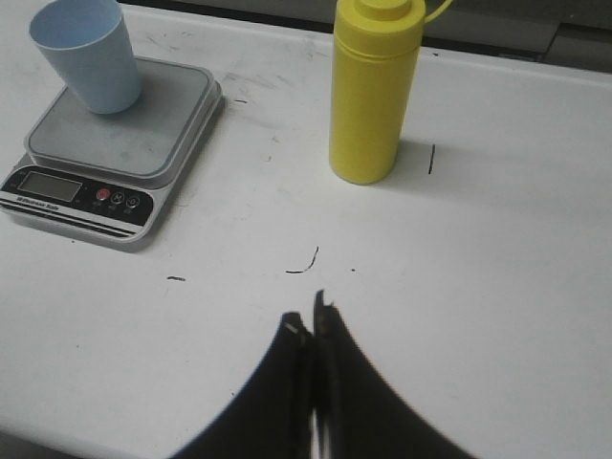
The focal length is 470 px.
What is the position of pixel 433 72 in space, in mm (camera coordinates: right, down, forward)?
(145, -162, 525)

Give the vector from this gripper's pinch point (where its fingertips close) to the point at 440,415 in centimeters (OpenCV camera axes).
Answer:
(9.3, 10.6, 21.5)

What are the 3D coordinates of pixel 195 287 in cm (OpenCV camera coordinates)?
(-8.9, 5.7, 38.9)

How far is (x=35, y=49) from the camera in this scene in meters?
0.562

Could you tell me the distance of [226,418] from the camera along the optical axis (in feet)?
0.232

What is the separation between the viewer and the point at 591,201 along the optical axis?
0.427 m

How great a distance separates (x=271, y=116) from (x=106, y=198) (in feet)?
0.601

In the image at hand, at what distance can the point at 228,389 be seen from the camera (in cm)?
34.4

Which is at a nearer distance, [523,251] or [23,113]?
[523,251]

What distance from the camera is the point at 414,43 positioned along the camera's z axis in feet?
1.056

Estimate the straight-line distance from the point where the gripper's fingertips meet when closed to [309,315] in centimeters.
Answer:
26.2

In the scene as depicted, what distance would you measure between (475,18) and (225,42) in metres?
0.283

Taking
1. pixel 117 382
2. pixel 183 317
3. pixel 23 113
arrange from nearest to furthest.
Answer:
pixel 117 382 → pixel 183 317 → pixel 23 113

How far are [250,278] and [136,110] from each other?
198 millimetres

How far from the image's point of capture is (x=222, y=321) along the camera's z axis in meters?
0.373

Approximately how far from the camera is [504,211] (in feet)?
1.389

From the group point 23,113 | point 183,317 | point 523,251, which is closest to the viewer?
point 183,317

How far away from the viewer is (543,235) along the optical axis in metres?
0.409

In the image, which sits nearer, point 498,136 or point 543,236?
point 543,236

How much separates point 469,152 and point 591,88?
167 mm

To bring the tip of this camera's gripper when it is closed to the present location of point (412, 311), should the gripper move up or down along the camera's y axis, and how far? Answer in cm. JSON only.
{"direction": "down", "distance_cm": 4.2}

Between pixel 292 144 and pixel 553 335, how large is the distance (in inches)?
11.07

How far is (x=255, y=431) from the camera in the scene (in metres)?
0.067

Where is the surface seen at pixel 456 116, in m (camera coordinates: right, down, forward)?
(0.159, -0.106, 0.489)

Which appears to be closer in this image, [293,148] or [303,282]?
[303,282]

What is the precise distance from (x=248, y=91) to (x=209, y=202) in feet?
0.492

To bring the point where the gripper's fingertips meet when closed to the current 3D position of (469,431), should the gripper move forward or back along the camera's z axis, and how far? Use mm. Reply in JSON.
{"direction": "forward", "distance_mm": 209}
